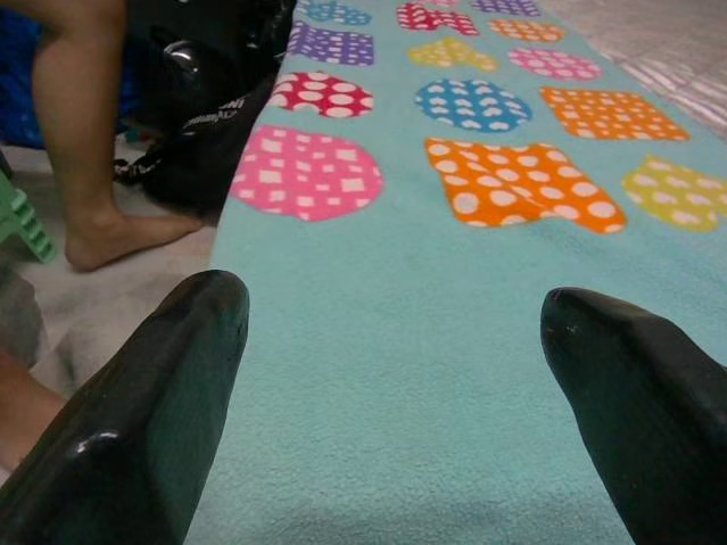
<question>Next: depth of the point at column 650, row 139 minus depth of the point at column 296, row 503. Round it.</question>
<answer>12 inches</answer>
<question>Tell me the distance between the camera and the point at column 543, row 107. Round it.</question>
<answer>20 inches</answer>
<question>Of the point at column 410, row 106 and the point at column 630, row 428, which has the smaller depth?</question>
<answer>The point at column 630, row 428</answer>
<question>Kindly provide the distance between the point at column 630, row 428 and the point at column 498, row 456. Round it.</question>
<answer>6 inches</answer>
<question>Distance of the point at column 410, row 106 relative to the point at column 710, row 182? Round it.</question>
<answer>11 inches</answer>
